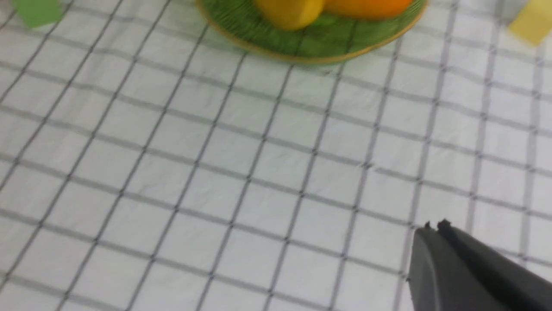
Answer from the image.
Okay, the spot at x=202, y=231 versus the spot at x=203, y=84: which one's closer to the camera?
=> the spot at x=202, y=231
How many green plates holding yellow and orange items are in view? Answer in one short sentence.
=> There is one green plate.
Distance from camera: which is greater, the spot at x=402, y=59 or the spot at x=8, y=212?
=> the spot at x=402, y=59
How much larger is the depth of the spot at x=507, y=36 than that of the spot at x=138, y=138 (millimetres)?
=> 74 mm
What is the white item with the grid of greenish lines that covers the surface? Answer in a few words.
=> A checked tablecloth
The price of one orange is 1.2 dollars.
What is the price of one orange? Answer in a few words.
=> 1.2 dollars
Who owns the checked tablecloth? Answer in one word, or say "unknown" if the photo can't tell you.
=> Unknown
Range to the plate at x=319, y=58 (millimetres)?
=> 377 mm
